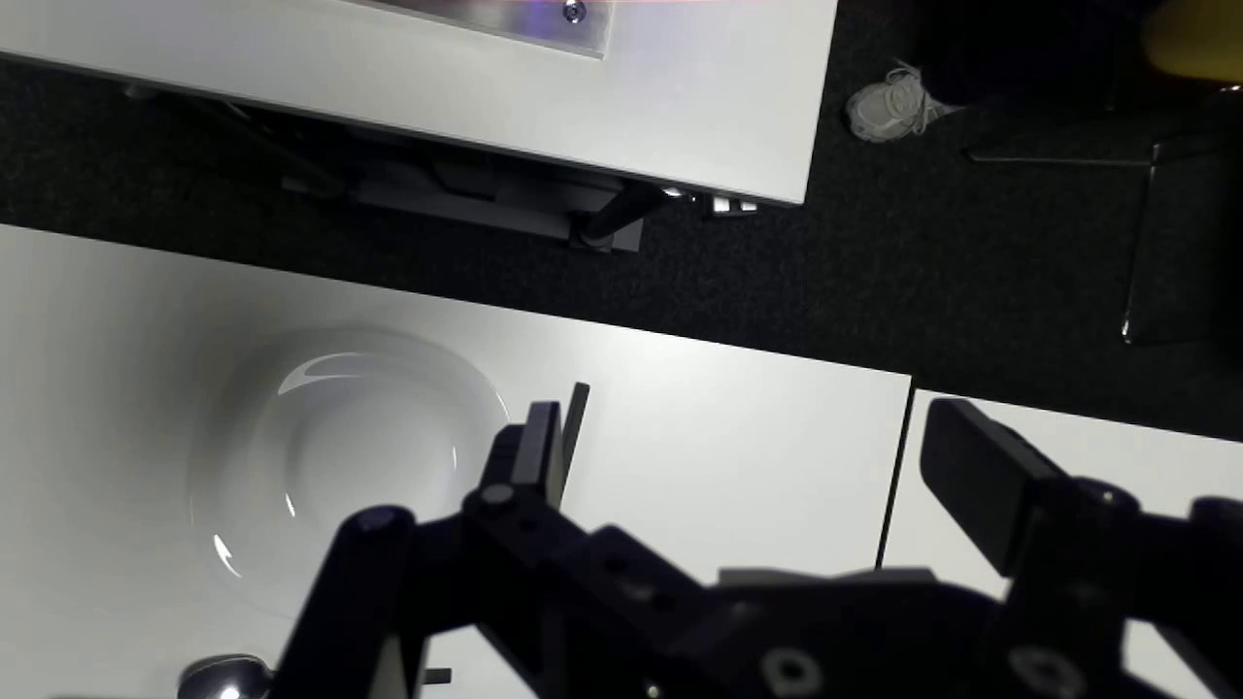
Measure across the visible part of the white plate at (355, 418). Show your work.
Real span ≈ 23.3 cm
Edge pixels: (194, 537), (463, 360)
Span in pixels = sqrt((463 - 194)^2 + (537 - 360)^2) = 322 px
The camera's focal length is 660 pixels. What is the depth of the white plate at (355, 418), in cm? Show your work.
Distance = focal length * real span / span in pixels = 660 * 23.3 / 322 = 47.8 cm
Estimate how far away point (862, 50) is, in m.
1.370
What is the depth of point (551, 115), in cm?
50.2
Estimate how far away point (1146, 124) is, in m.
1.467
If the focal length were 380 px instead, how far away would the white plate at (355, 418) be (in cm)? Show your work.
Distance = focal length * real span / span in pixels = 380 * 23.3 / 322 = 27.5 cm
